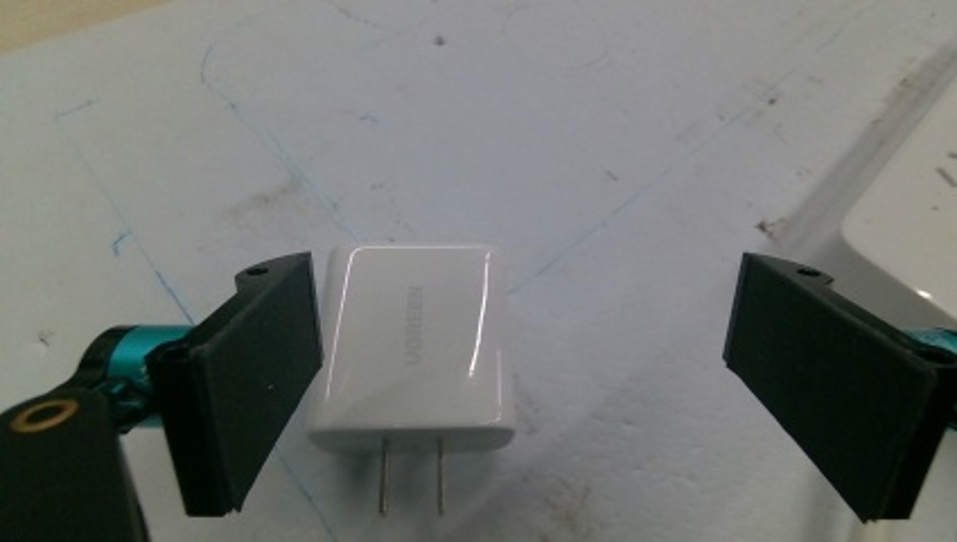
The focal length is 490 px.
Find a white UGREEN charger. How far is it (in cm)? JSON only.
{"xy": [414, 396], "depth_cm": 11.0}
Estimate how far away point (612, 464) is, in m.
0.124
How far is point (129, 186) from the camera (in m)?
0.162
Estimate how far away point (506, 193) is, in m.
0.174
